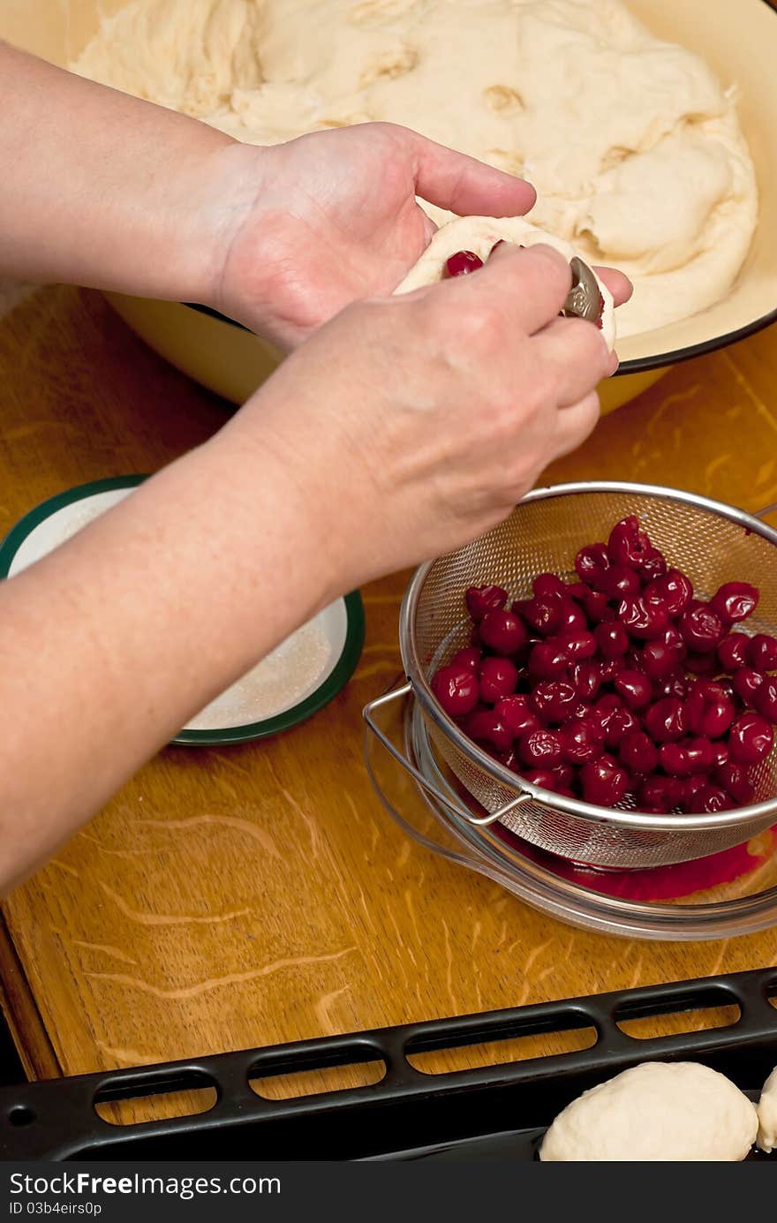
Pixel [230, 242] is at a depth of 0.565 m.
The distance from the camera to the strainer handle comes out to 0.586 m.
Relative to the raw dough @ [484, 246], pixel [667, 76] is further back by 0.183 m.
